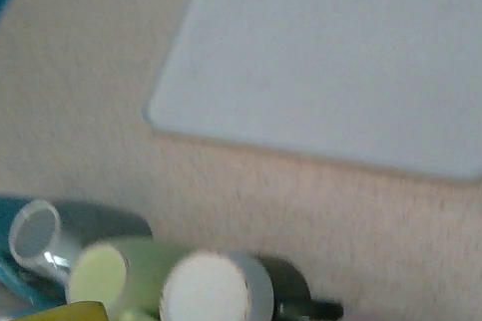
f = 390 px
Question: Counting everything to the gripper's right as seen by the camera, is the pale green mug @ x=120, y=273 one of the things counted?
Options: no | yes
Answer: no

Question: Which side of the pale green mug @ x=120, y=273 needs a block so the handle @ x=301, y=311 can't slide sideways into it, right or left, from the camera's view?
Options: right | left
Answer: right

